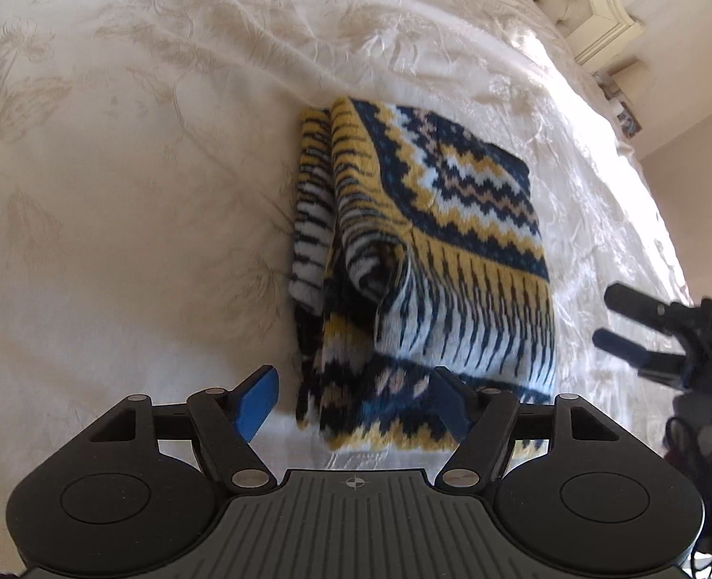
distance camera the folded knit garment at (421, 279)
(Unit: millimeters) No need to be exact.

around 173 millimetres

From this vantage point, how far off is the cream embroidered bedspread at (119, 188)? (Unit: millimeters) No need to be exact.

around 152 millimetres

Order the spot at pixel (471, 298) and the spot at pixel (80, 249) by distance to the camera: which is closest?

the spot at pixel (80, 249)

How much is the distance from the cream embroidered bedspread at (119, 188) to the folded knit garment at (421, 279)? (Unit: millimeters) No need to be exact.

around 166 millimetres

